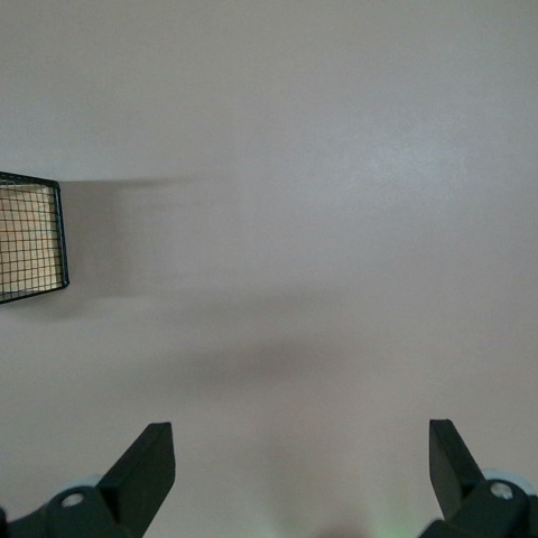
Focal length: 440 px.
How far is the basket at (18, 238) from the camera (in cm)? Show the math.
Actual size ≈ 16.1 cm
Opposite edges: (19, 175), (19, 299)
Apparent size = 299 - 175 = 124 px
Distance from the camera = focal length * actual size / apparent size = 440 * 16.1 / 124 = 57.1 cm
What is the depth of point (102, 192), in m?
0.631
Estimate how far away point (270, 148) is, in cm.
62.0
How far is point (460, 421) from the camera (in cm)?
66.7
